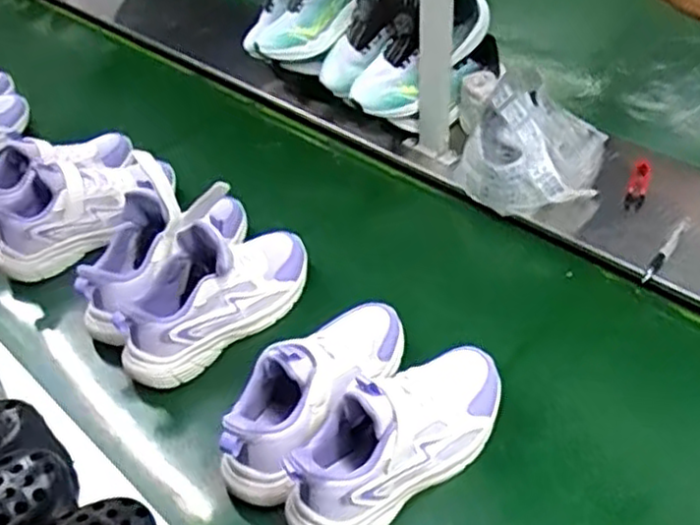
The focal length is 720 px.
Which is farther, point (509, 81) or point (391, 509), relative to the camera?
point (509, 81)

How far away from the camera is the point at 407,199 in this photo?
109.8 centimetres

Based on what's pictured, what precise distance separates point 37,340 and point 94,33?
2.840 ft

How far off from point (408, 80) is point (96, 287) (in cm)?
48.7

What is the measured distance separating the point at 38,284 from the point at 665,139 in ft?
6.286

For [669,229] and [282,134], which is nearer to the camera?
[669,229]

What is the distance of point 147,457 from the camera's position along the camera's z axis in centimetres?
113.1

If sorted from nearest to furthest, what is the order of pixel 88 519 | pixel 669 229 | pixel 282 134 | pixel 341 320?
pixel 88 519 → pixel 341 320 → pixel 669 229 → pixel 282 134

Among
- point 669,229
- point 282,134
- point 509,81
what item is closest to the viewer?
point 669,229

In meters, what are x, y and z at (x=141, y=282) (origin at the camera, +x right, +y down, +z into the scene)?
(-0.234, 0.023, 0.808)

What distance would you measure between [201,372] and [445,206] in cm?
43.3

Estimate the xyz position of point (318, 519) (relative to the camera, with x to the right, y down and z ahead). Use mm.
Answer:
(-28, 225, 633)

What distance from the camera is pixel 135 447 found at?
43.94 inches

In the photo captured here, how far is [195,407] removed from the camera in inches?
32.65

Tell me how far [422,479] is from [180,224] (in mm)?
374

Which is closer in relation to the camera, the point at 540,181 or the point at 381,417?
the point at 381,417

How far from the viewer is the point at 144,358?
2.522ft

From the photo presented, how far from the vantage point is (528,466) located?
0.693m

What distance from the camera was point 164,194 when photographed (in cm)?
90.2

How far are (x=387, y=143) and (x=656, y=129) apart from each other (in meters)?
1.422

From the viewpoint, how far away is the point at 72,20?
1.582 m

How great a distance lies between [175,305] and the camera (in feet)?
2.625

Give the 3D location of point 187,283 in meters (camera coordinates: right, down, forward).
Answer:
(-0.180, 0.023, 0.800)
